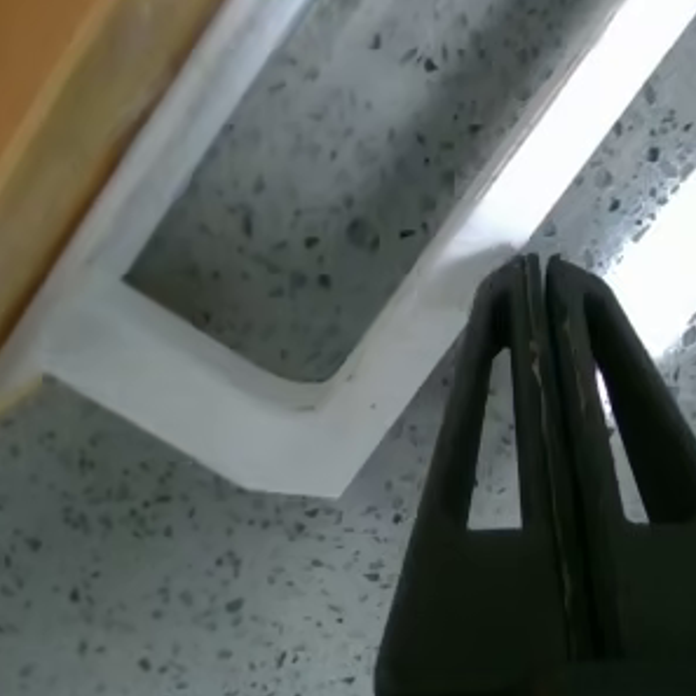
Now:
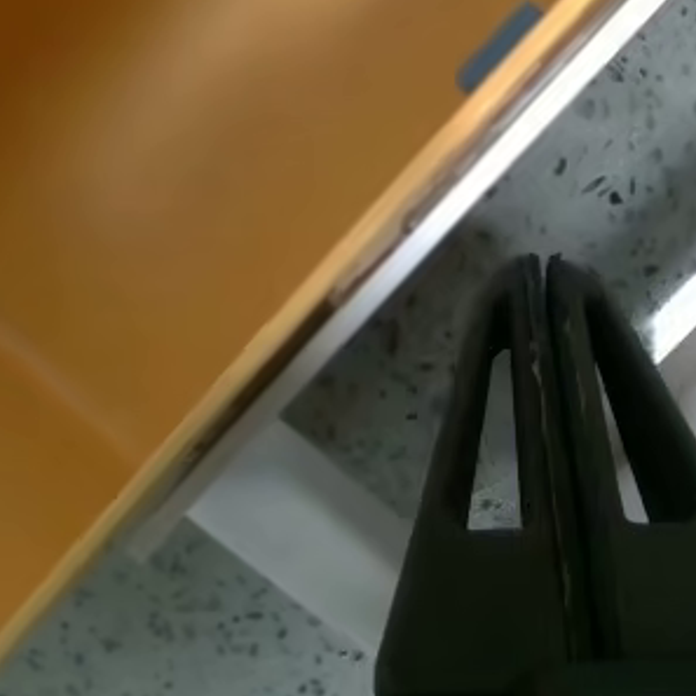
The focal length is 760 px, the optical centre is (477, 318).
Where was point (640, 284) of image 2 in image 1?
[465, 143]
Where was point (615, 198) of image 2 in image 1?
[429, 65]
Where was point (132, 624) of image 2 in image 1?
[51, 522]
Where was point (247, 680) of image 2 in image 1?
[167, 560]
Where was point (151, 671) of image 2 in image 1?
[76, 563]
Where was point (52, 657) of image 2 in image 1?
out of view
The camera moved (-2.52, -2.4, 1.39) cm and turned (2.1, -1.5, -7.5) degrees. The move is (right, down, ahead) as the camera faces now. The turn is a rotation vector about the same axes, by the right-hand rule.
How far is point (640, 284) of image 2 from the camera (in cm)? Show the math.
In image 1: (465, 143)
Lens distortion: small
Corrected for the turn = (465, 143) rotated by (-2.1, 1.5, 7.5) degrees = (506, 173)
Parallax in x = 506 − 640 = -134 px
Pixels from centre = 506 − 477 = 29 px
Depth = (focal length × move right − pixels from centre × move ahead) / parallax = (760 × (-2.52) − 29 × 1.39) / (-134) = (-1915.2 − 40.31) / (-134) = -1955.51 / (-134) = 14.6 cm
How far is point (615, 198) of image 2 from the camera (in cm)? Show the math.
In image 1: (429, 65)
Lens distortion: small
Corrected for the turn = (429, 65) rotated by (-2.1, 1.5, 7.5) degrees = (481, 93)
Parallax in x = 481 − 615 = -134 px
Pixels from centre = 481 − 477 = 4 px
Depth = (focal length × move right − pixels from centre × move ahead) / parallax = (760 × (-2.52) − 4 × 1.39) / (-134) = (-1915.2 − 5.56) / (-134) = -1920.76 / (-134) = 14.3 cm
